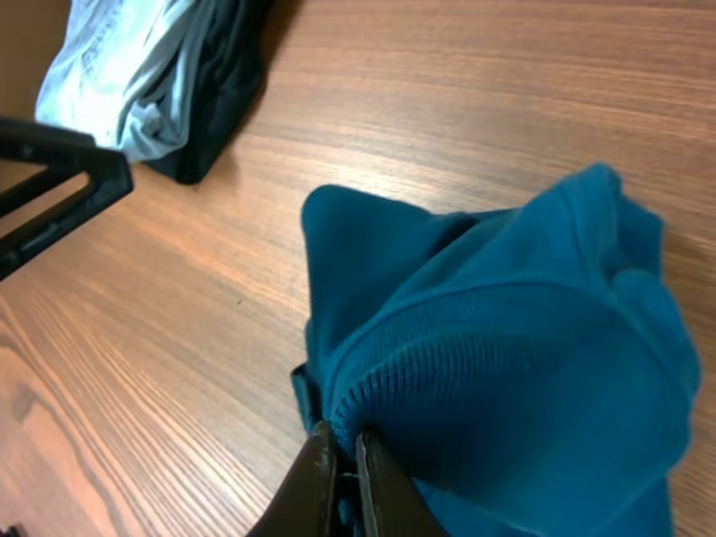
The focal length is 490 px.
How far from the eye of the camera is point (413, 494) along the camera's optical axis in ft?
0.21

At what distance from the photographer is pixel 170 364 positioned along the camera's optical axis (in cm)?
45.1

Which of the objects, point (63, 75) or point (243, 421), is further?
point (63, 75)

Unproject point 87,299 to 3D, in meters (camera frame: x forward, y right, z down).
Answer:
(0.544, -0.306, 0.035)

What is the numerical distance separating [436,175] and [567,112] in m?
0.10

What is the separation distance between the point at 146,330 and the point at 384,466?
46.2 centimetres

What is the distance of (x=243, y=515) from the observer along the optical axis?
0.37 metres

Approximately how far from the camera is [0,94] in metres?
0.70

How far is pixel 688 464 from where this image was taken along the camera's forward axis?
0.801 feet

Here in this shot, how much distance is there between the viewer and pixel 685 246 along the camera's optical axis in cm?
26.6

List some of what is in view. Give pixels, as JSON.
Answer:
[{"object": "ribbed blue fabric", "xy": [510, 375]}]

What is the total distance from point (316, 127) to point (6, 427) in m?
0.52

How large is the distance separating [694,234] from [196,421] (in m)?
0.39

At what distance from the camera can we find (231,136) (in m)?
0.48

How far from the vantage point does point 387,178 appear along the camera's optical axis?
1.231 ft

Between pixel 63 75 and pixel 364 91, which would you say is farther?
pixel 63 75

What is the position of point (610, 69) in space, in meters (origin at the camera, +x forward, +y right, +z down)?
(0.307, 0.162, -0.127)

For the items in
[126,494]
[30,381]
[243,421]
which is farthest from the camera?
[30,381]
